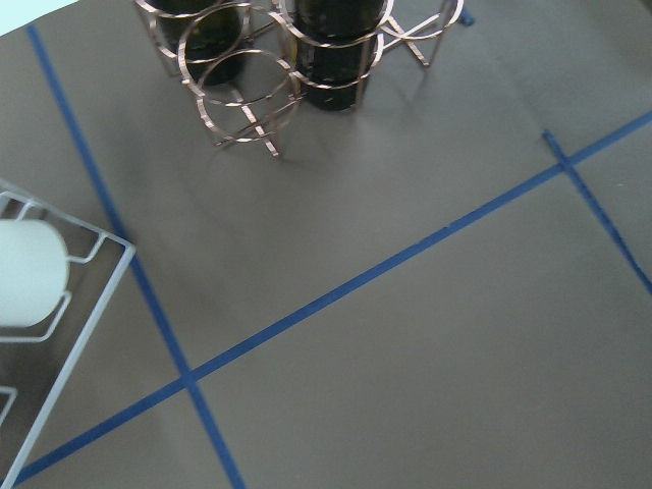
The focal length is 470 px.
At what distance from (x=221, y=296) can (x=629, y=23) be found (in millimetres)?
508

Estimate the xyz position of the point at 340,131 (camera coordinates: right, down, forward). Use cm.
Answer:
(1.4, -11.4, 46.6)

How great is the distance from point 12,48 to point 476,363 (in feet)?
1.80

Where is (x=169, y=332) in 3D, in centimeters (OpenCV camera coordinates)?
(-14.0, 7.6, 42.2)

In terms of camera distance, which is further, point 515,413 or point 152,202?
point 152,202

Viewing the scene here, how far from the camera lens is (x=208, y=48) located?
16.33 inches

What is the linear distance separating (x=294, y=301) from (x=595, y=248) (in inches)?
11.29

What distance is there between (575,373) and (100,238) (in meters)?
0.45

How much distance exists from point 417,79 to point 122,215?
0.32m

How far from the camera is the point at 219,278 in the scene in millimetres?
433

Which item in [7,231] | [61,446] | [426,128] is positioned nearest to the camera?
[7,231]

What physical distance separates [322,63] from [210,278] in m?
0.21

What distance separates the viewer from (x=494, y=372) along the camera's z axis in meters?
0.42

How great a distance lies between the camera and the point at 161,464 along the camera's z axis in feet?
1.31

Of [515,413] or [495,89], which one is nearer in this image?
[515,413]

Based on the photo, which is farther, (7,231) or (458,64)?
(458,64)

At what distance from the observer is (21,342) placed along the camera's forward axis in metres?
0.41

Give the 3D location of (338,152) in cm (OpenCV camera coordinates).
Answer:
(1.2, -9.3, 46.2)

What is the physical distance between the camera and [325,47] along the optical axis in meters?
0.37

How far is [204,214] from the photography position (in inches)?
17.54

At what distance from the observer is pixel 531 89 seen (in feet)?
1.58

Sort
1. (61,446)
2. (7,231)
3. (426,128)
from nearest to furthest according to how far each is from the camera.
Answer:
(7,231) → (61,446) → (426,128)

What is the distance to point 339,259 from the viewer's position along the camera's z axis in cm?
44.0
